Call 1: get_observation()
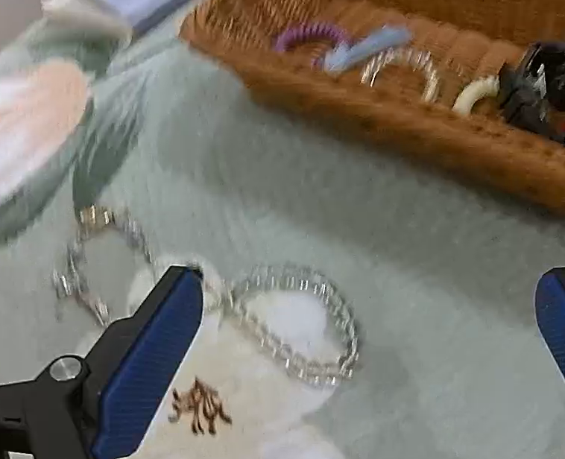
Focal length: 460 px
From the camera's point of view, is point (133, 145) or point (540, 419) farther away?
That would be point (133, 145).
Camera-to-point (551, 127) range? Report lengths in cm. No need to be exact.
Somewhere near 20 cm.
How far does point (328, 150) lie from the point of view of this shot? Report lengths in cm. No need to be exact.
Depth: 26 cm.
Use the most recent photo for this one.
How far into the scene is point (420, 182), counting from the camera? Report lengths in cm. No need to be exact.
About 24 cm from the camera.
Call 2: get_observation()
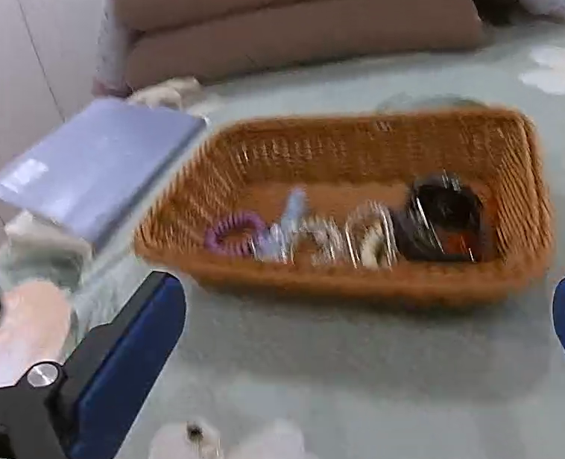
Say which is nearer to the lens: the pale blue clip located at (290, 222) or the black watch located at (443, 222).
Closer: the black watch
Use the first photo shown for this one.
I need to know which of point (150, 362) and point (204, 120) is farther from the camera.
Point (204, 120) is the more distant one.
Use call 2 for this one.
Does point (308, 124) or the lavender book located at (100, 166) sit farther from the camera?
I think the lavender book located at (100, 166).
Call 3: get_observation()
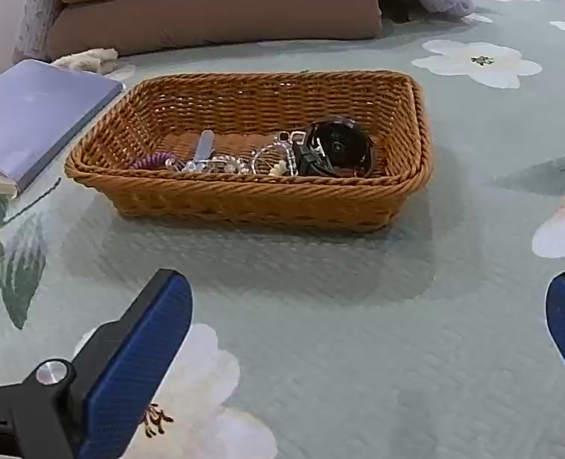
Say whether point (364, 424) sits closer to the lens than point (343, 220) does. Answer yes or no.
Yes.
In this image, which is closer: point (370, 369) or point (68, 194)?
Point (370, 369) is closest.
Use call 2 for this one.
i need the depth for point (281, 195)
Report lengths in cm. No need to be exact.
It's about 42 cm away.
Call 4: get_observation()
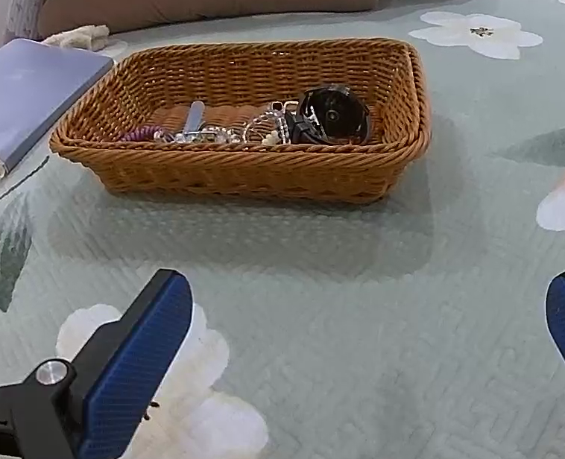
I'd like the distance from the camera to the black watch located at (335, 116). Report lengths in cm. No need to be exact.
I'd estimate 34 cm.
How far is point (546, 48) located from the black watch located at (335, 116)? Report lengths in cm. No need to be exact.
Somewhere around 40 cm.
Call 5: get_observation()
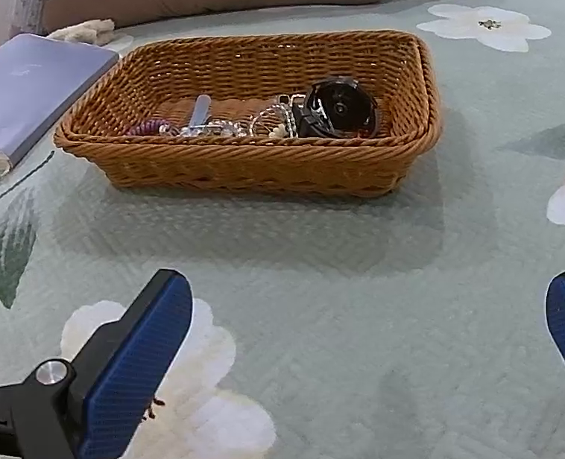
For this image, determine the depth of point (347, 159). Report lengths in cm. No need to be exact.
27 cm or so.
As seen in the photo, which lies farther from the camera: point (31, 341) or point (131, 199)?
Point (131, 199) is deeper.
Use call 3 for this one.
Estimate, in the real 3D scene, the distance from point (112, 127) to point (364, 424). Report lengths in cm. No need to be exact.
It comes to 33 cm.
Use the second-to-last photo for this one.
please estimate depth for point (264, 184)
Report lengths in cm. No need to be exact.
The camera is 32 cm from point (264, 184).
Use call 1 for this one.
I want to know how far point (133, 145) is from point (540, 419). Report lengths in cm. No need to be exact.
Best guess: 28 cm.
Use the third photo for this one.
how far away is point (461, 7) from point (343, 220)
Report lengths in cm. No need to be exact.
It's about 63 cm.
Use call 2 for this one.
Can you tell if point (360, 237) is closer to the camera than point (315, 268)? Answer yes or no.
No.
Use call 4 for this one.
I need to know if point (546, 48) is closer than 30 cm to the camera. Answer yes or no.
No.
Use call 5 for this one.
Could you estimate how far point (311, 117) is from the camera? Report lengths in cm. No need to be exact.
Roughly 32 cm from the viewpoint.
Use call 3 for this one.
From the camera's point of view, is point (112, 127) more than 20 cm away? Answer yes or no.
Yes.
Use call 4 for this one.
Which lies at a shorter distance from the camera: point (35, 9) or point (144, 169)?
Closer: point (144, 169)
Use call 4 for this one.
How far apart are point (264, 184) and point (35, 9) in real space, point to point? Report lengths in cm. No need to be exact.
Around 70 cm, point to point.
